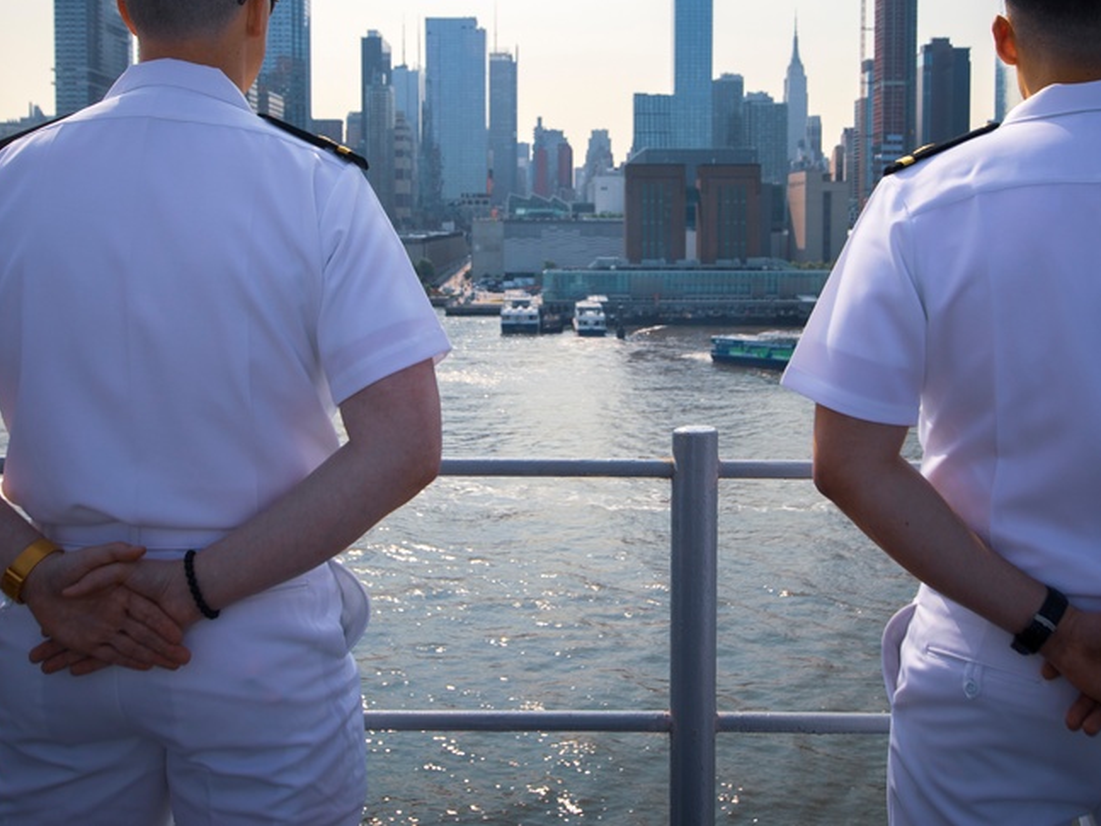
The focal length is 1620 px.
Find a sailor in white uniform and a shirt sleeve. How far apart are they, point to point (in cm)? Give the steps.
Sailor in white uniform: at (1096, 416), depth ~ 160.5 cm
Shirt sleeve: at (867, 327), depth ~ 165.5 cm
Difference across the image ~ 23.6 cm
Depth difference = 165.5 - 160.5 = 5.0 cm
Total distance = sqrt(difference across the image**2 + depth difference**2) = sqrt(23.6**2 + 5.0**2) = 24.1 cm
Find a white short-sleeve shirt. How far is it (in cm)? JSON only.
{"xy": [1100, 338], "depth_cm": 160.6}
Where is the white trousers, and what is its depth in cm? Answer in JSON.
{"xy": [186, 724], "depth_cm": 166.1}
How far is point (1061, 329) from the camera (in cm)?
160.9
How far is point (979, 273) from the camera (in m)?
1.634
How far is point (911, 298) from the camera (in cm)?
165.5
